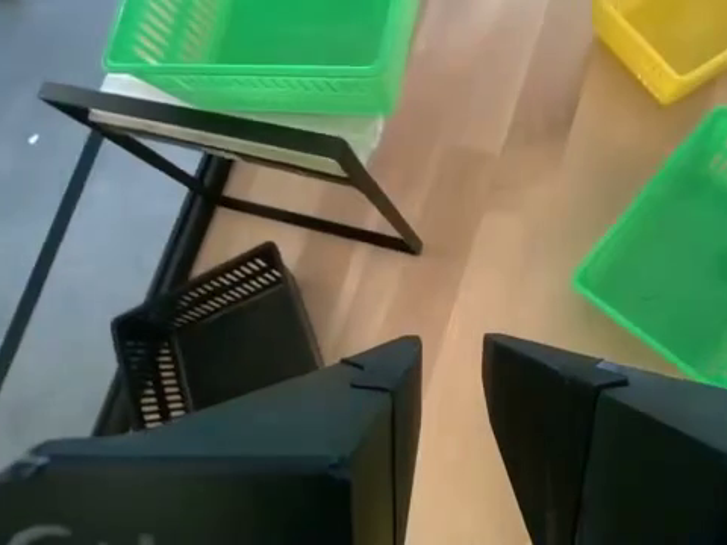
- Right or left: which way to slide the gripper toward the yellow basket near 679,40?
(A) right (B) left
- A
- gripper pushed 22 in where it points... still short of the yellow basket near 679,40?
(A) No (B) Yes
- A
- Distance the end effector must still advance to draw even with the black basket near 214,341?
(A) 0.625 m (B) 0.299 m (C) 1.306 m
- B
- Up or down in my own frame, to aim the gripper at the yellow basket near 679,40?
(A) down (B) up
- B
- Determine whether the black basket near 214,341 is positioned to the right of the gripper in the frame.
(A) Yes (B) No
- B
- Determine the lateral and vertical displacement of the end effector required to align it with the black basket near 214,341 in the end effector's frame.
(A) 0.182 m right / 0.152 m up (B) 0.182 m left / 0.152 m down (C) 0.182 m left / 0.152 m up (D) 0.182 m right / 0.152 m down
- B
